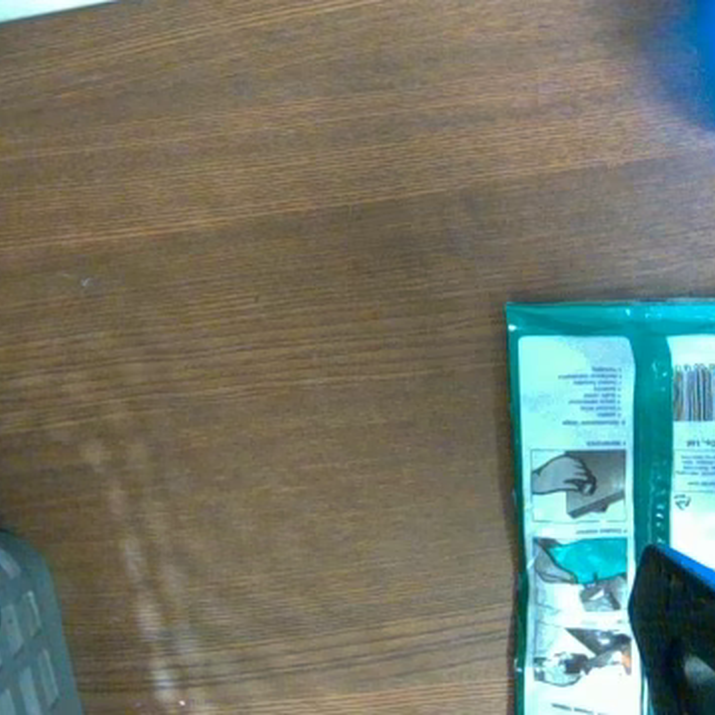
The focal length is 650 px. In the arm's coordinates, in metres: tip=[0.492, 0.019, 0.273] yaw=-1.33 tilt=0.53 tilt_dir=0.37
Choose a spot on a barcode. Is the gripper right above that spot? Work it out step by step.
Barcode: at (706, 404)
Going straight down, the gripper lands at: (353, 448)
Offset right in the picture ~ 0.190 m
Offset up in the picture ~ 0.027 m
Picture right, in the arm's axes = (cos(yaw), sin(yaw)) = (cos(-1.33), sin(-1.33)) = (0.238, -0.971)
Picture up, in the arm's axes = (-sin(yaw), cos(yaw)) = (0.971, 0.238)
Move = offset right * picture right + offset up * picture up = 0.190 * (0.238, -0.971) + 0.027 * (0.971, 0.238) = (0.071, -0.178) m
Goal = tip + move = (0.492, 0.019) + (0.071, -0.178) = (0.563, -0.159) m
Length of the move = sqrt(0.071**2 + (-0.178)**2) = 0.192 m
Lined up (within 0.02 m)? 0.192 >= 0.02, so no
